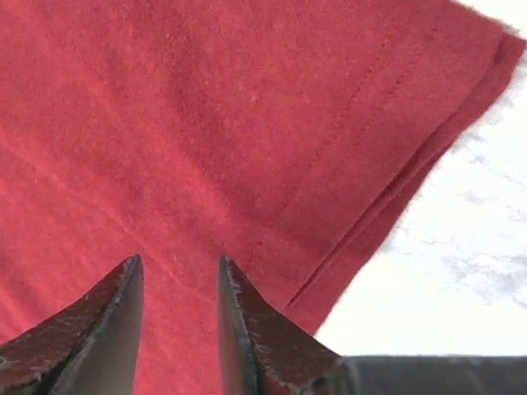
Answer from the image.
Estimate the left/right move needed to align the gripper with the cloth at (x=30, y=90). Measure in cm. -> left: 5.6 centimeters
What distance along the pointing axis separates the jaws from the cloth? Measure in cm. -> ~7.1 centimeters
